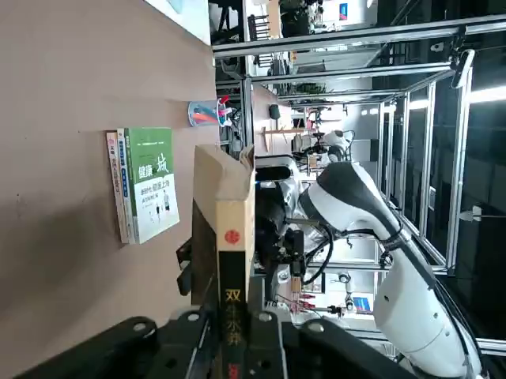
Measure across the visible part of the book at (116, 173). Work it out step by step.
True size ≈ 22.6 cm
Edges: (110, 132), (126, 242)
Apparent size = √((126 - 110)² + (242 - 132)²) = 111 px
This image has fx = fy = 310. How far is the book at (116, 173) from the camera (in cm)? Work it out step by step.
Distance = focal length · true size / apparent size = 310 · 22.6 / 111 = 63.1 cm
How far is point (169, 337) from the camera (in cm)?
9.6
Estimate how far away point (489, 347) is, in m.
1.241
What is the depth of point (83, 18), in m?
0.533
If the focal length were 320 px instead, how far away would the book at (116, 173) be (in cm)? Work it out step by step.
Distance = focal length · true size / apparent size = 320 · 22.6 / 111 = 65.2 cm
